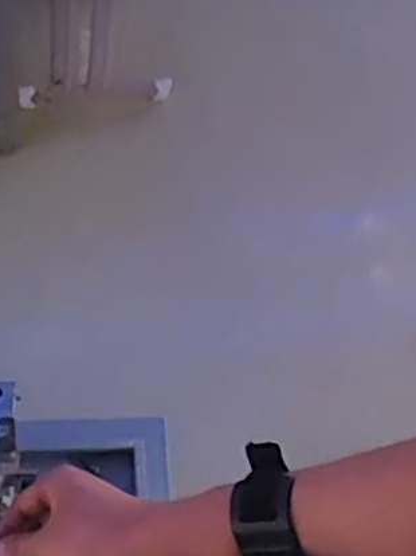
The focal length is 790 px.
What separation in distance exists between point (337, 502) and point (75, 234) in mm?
1765

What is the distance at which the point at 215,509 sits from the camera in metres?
0.471

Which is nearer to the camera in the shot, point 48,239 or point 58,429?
point 58,429

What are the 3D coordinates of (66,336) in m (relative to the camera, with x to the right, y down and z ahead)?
(-0.417, 0.171, 2.305)

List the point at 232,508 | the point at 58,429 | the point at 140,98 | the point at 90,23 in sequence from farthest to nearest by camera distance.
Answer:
the point at 140,98 → the point at 90,23 → the point at 58,429 → the point at 232,508

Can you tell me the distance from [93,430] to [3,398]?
2.089 feet

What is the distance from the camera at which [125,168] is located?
2.021 metres

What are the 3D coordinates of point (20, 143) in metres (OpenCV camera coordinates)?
(-0.428, -0.308, 1.774)

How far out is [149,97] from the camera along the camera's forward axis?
1.856 m

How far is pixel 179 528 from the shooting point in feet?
1.558

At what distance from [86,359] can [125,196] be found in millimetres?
568

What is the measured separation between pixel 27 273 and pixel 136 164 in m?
0.425

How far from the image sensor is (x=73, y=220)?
208.6cm

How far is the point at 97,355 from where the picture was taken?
240.5 centimetres

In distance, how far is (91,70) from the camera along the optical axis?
175.3 cm

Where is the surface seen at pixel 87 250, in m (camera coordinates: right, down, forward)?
(-0.335, -0.077, 2.185)

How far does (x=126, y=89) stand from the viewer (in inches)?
71.88

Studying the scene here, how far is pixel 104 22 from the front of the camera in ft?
5.498

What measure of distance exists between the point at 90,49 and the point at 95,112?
17.5 centimetres

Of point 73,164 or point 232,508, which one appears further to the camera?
point 73,164

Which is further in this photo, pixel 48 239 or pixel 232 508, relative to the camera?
pixel 48 239

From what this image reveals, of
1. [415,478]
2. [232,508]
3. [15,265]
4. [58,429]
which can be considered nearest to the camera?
[415,478]

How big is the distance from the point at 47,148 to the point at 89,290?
0.520 metres
